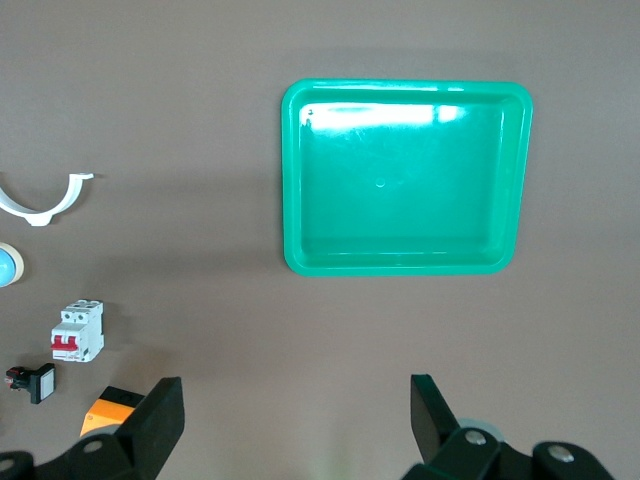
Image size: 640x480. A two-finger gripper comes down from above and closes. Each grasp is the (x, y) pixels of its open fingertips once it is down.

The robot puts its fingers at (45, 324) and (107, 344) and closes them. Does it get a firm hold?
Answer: Yes

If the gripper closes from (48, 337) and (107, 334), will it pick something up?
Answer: Yes

